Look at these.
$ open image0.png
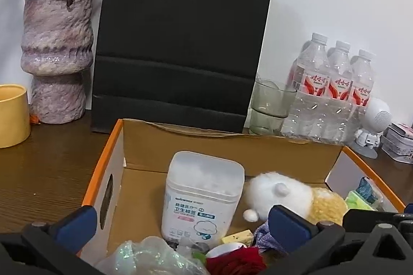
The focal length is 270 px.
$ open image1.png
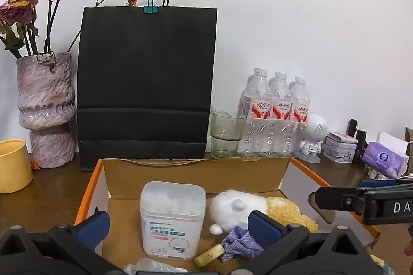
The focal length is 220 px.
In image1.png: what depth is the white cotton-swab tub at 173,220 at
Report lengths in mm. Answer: 209 millimeters
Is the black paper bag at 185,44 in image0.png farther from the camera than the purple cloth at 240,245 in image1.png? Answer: Yep
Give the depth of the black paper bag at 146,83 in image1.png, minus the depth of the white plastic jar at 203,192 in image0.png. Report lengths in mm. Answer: 155 millimeters
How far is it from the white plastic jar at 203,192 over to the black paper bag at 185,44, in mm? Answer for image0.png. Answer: 255 millimeters
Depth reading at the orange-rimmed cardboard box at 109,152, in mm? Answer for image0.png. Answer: 255 millimeters
